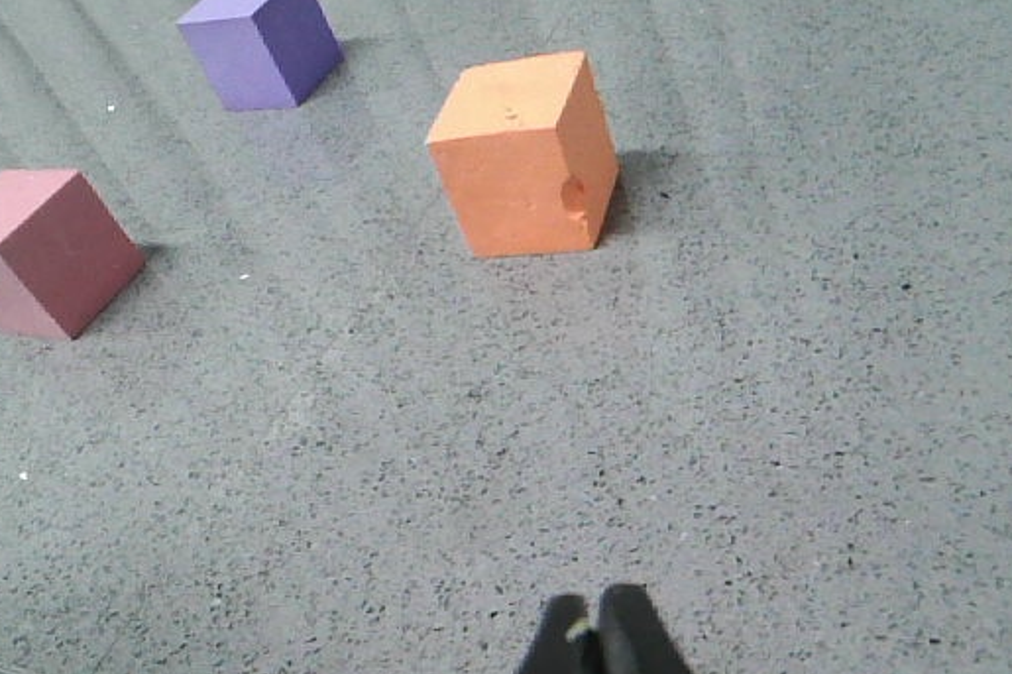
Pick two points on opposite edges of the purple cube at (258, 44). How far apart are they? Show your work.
True size ≈ 8.1 cm
Edges: (205, 71), (321, 13)
Apparent size = √((321 - 205)² + (71 - 13)²) = 130 px
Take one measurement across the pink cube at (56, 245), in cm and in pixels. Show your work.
True size ≈ 8.1 cm
Edges: (56, 169), (56, 337)
Apparent size = 337 - 169 = 168 px
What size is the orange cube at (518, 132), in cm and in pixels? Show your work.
True size ≈ 8.4 cm
Edges: (506, 61), (539, 253)
Apparent size = √((539 - 506)² + (253 - 61)²) = 195 px
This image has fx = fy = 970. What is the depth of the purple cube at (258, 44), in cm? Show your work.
Depth = focal length · true size / apparent size = 970 · 8.1 / 130 = 60.4 cm
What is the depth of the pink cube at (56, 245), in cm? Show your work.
Depth = focal length · true size / apparent size = 970 · 8.1 / 168 = 46.8 cm
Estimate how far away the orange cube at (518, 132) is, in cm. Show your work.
Depth = focal length · true size / apparent size = 970 · 8.4 / 195 = 41.8 cm
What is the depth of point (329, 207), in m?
0.51
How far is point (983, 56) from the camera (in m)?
0.45
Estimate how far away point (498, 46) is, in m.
0.59
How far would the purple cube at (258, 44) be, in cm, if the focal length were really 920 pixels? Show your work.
Depth = focal length · true size / apparent size = 920 · 8.1 / 130 = 57.3 cm
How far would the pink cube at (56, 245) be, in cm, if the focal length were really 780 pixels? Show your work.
Depth = focal length · true size / apparent size = 780 · 8.1 / 168 = 37.6 cm
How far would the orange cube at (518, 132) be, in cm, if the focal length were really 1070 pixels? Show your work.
Depth = focal length · true size / apparent size = 1070 · 8.4 / 195 = 46.1 cm
